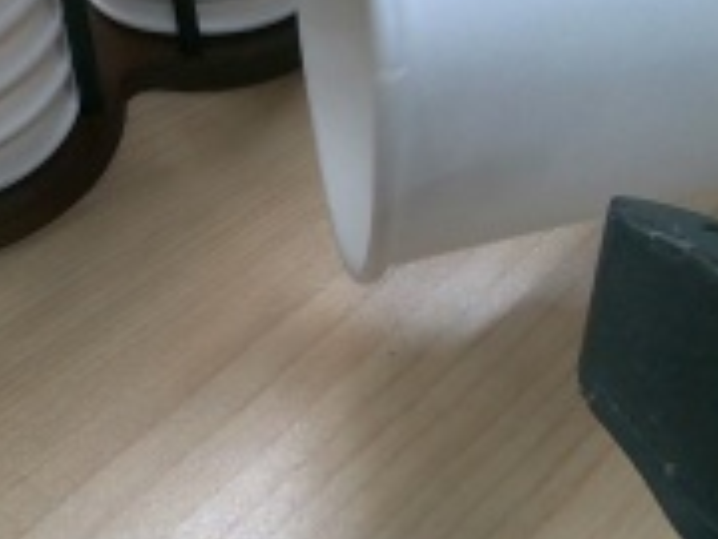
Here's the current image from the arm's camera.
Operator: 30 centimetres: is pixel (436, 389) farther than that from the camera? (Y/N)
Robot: N.
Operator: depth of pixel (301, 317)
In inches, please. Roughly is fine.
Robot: Around 8 inches.
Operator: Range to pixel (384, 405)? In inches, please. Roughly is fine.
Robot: Estimated at 8 inches.
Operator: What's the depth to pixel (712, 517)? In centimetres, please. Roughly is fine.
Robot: About 8 centimetres from the camera.
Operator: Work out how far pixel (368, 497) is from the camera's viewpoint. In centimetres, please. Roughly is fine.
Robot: Depth: 19 centimetres.
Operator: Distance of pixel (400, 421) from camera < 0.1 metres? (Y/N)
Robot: N.
